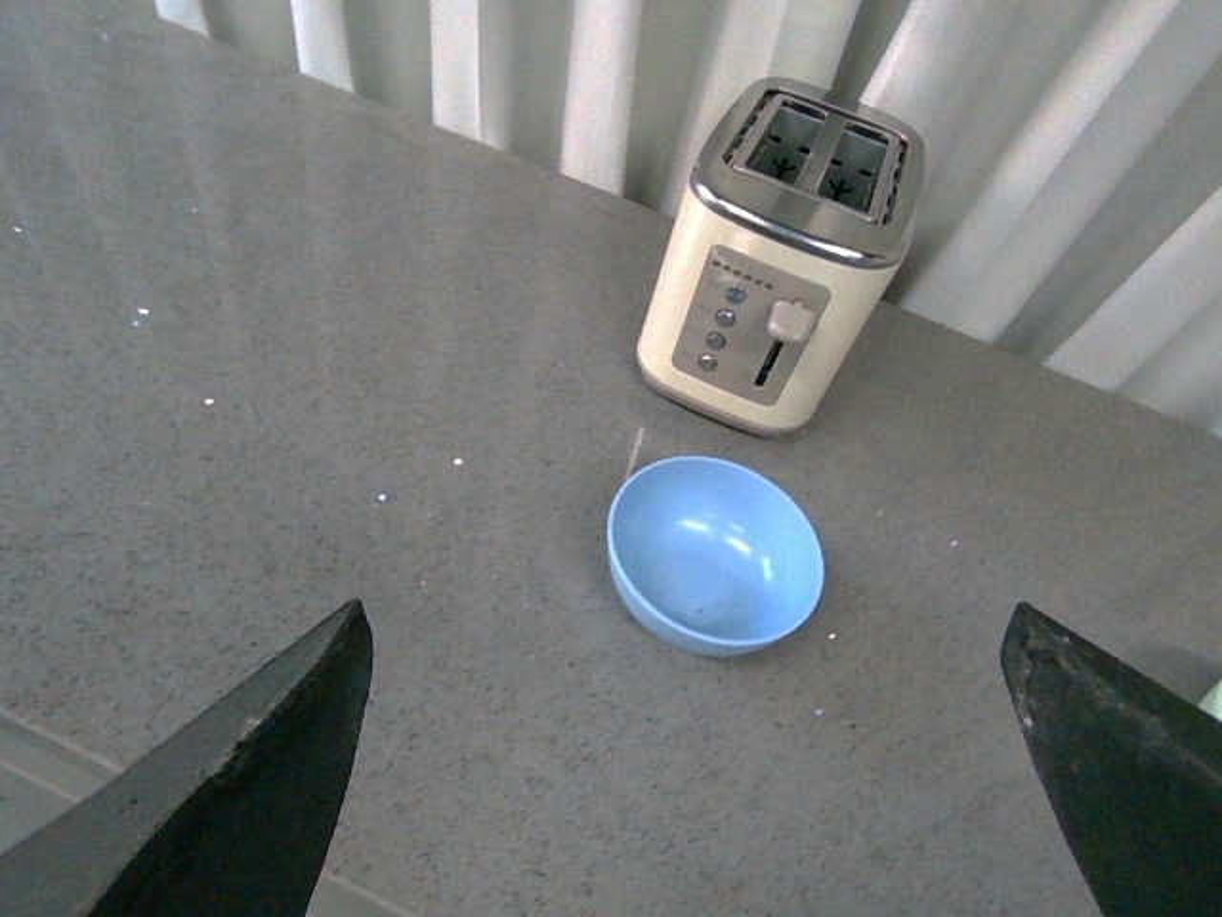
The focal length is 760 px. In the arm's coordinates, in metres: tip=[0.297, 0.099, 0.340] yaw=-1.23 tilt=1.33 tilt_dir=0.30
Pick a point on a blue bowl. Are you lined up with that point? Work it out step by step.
Blue bowl: at (715, 553)
Going straight down, the gripper lands: below the picture
Offset right in the picture ≈ 0.121 m
Offset up in the picture ≈ 0.268 m
Picture right, in the arm's axes = (cos(yaw), sin(yaw)) = (cos(-1.23), sin(-1.23)) = (0.334, -0.942)
Picture up, in the arm's axes = (-sin(yaw), cos(yaw)) = (0.942, 0.334)
Move = offset right × picture right + offset up × picture up = 0.121 × (0.334, -0.942) + 0.268 × (0.942, 0.334) = (0.293, -0.024) m
Goal = tip + move = (0.297, 0.099) + (0.293, -0.024) = (0.590, 0.075) m
Distance to move = √(0.293² + (-0.024)²) = 0.294 m
Lined up (within 0.02 m)? 0.294 ≥ 0.02, so no
